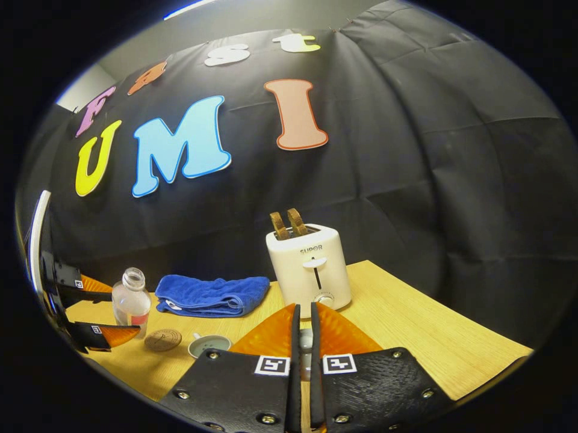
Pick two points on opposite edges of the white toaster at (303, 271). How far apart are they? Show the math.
True size ≈ 11.1 cm
Edge pixels: (277, 278), (344, 261)
Apparent size = √((344 - 277)² + (278 - 261)²) = 69 px
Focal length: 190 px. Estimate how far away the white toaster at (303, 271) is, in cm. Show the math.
Distance = focal length · true size / apparent size = 190 · 11.1 / 69 = 30.6 cm
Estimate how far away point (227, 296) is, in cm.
34.5
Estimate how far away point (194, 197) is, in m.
0.464
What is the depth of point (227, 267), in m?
0.505
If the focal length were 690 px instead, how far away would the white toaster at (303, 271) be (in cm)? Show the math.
Distance = focal length · true size / apparent size = 690 · 11.1 / 69 = 111.0 cm
